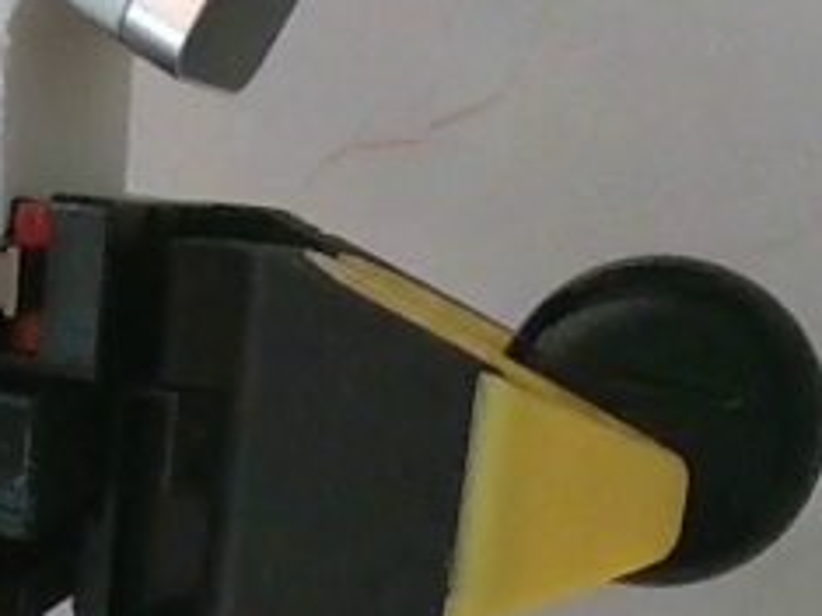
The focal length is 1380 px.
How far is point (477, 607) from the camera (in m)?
0.184
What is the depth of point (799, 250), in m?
0.295
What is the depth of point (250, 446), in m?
0.185
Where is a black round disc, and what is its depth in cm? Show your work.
Position in the image: (687, 351)
Edges: (619, 265), (763, 549)
Size in the image = √((763 - 619)² + (549 - 265)²) = 318 px
Physical size ≈ 4.6 cm
Distance from the camera = focal length · physical size / size in the image = 1380 · 4.6 / 318 = 20.0 cm
